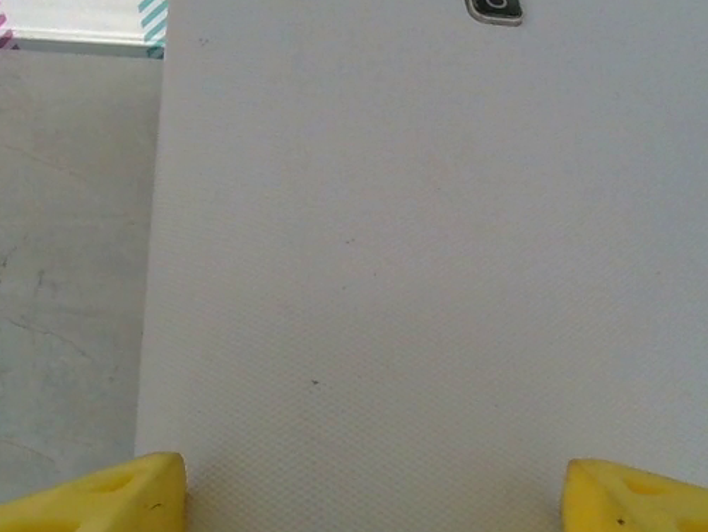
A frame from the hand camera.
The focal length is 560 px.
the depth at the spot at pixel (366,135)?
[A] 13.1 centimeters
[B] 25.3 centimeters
A

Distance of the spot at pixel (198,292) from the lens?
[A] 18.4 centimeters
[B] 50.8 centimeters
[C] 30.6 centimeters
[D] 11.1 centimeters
D

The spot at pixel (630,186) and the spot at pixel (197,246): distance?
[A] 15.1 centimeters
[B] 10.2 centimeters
B

